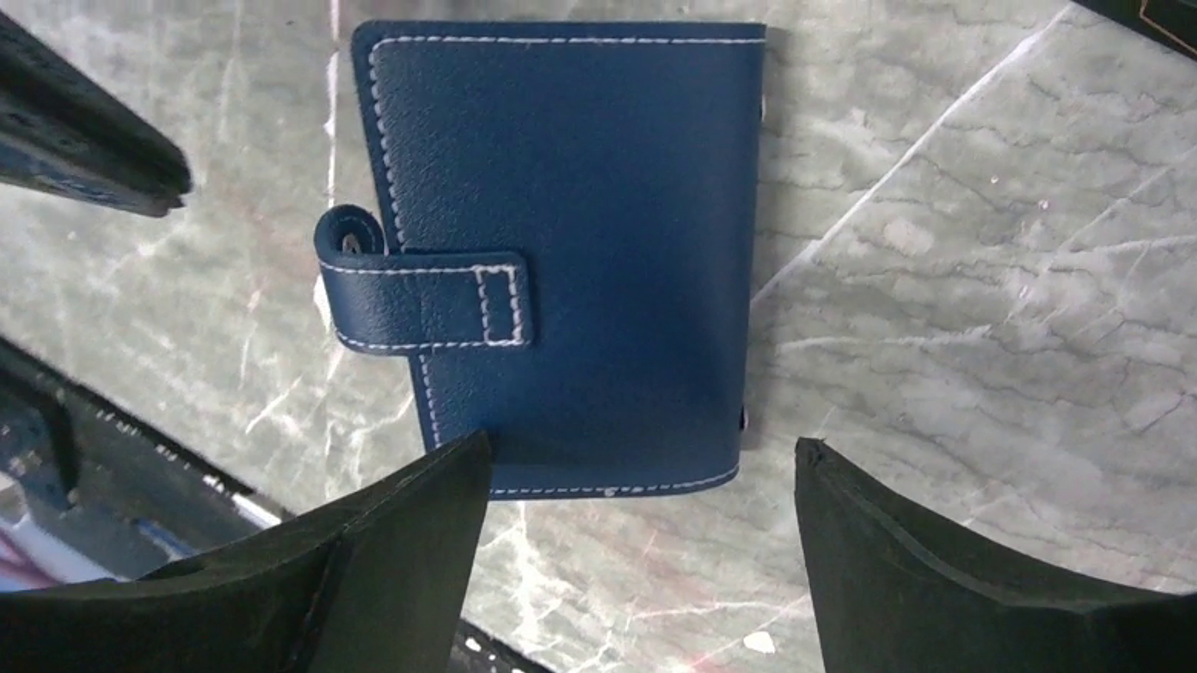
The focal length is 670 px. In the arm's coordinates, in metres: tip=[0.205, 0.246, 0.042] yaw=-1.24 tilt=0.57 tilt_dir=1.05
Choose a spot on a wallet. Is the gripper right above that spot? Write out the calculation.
Wallet: pixel (544, 272)
Going straight down, the gripper lands at: (648, 436)
Gap right in the image ≈ -0.018 m
Gap up in the image ≈ 0.040 m
Image right, in the arm's axes = (cos(yaw), sin(yaw)) = (cos(-1.24), sin(-1.24)) = (0.325, -0.946)
Image up, in the arm's axes = (-sin(yaw), cos(yaw)) = (0.946, 0.325)
Move = gap right × image right + gap up × image up = -0.018 × (0.325, -0.946) + 0.040 × (0.946, 0.325) = (0.032, 0.030) m
New position = tip + move = (0.205, 0.246) + (0.032, 0.030) = (0.237, 0.276) m
Length of the move = √(0.032² + 0.030²) = 0.044 m
Lined up (within 0.02 m)? 0.044 ≥ 0.02, so no
